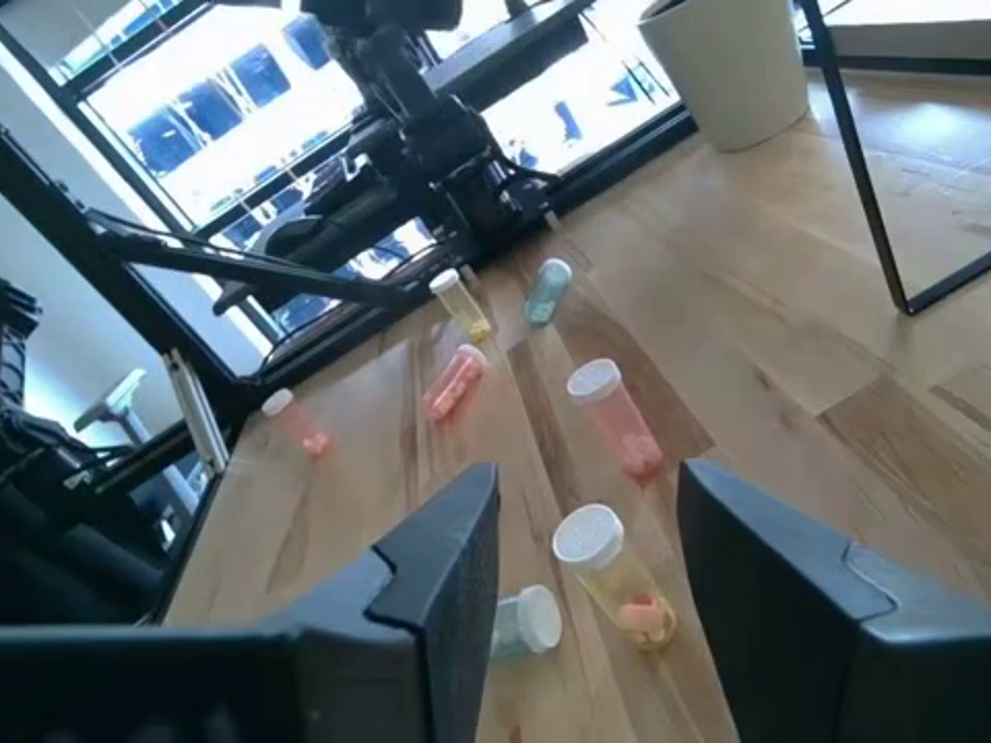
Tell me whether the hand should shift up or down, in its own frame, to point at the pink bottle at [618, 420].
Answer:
down
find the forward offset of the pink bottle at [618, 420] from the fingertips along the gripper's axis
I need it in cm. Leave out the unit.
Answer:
20.9
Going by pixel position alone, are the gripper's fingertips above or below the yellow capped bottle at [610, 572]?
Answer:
above
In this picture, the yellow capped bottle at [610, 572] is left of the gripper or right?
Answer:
right
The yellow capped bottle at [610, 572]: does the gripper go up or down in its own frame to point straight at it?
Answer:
down
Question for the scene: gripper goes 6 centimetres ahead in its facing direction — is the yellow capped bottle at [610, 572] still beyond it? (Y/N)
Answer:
Y
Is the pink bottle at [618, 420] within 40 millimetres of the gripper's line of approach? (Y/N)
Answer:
N
